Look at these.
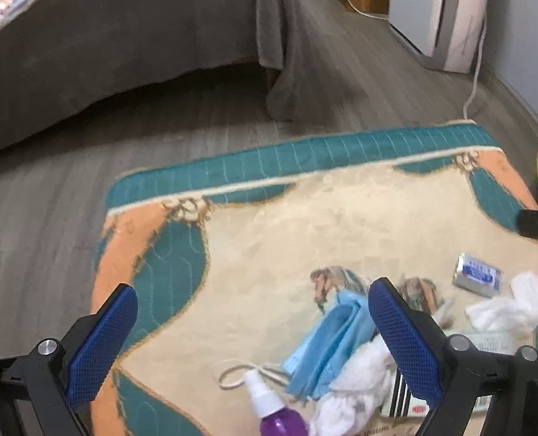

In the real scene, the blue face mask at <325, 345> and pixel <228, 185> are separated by 179 millimeters, point to point.
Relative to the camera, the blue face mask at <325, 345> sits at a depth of 183 millimeters.
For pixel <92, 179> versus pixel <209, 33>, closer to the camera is pixel <209, 33>.
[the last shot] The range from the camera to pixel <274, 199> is 282 millimeters.
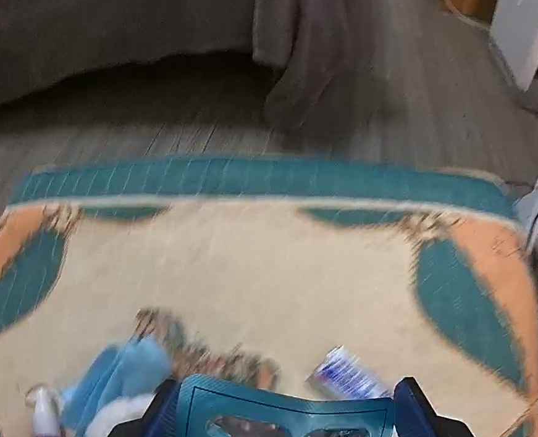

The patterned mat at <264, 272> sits 281 millimeters from the camera.
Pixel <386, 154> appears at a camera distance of 692 millimeters.
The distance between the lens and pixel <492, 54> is 980 millimeters.
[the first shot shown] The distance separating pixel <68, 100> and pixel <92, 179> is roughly 268 millimeters.
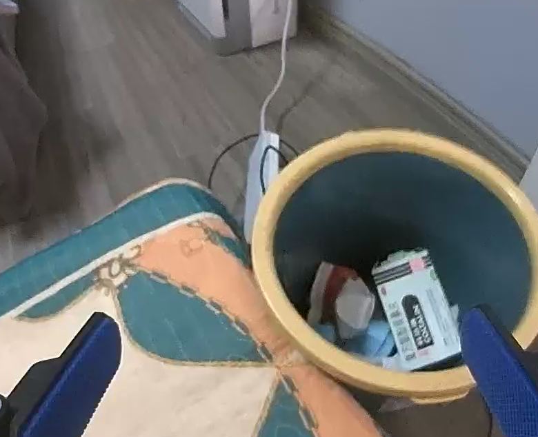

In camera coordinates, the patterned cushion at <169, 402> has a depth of 285 millimeters.
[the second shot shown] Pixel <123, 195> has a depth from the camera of 331 millimeters.
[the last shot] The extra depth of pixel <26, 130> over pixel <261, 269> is 430 millimeters.
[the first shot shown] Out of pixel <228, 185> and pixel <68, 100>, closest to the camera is pixel <228, 185>.
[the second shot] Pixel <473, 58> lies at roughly 969 millimeters from the camera.
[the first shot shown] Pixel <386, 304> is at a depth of 96 millimeters.
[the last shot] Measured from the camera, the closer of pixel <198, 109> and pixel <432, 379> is pixel <432, 379>.
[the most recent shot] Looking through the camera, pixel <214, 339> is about 311 millimeters away.
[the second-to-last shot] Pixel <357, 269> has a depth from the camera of 274 millimeters.
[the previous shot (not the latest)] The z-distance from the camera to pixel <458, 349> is 227 millimeters.
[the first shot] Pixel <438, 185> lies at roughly 276 millimeters from the camera.
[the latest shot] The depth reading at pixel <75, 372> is 86 millimeters.
